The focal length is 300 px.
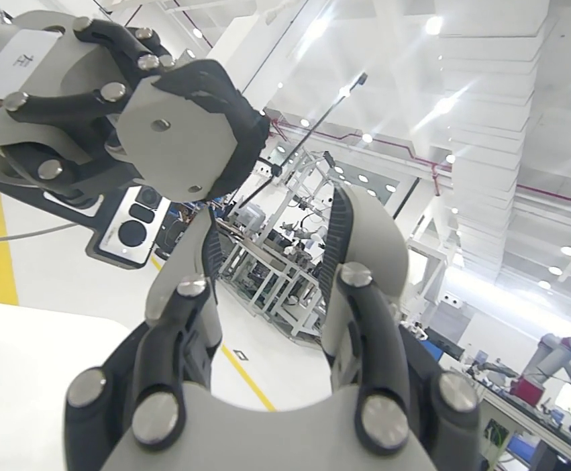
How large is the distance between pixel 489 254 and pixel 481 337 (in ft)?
5.930

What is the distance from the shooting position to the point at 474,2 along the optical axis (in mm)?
2952

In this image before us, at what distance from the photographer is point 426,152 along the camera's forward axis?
5453 mm

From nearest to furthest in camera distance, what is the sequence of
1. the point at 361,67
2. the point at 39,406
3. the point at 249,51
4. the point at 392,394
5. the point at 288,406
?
the point at 392,394
the point at 39,406
the point at 288,406
the point at 249,51
the point at 361,67

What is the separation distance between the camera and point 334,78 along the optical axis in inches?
207.71

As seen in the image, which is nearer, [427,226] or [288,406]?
[288,406]

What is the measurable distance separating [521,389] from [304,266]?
2445 mm

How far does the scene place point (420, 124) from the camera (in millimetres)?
4916

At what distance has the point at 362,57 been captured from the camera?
14.842 ft

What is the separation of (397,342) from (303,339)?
4.328 metres

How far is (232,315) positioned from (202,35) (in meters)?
6.291

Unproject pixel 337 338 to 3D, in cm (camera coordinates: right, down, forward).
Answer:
(1.4, 2.8, 8.6)

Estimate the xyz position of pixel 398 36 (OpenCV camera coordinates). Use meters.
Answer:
(1.514, -2.679, 3.817)

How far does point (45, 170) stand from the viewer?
0.102 metres

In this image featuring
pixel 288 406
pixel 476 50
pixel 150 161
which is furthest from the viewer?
pixel 476 50

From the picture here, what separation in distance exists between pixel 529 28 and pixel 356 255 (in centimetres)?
423.1

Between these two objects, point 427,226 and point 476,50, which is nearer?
point 476,50

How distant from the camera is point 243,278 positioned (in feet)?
14.779

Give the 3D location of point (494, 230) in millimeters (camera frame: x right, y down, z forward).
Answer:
(4065, -140, 6040)

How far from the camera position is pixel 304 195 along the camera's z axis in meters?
5.011

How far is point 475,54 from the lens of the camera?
3.404 meters

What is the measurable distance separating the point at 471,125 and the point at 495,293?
3773mm

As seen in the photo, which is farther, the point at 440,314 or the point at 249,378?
the point at 440,314
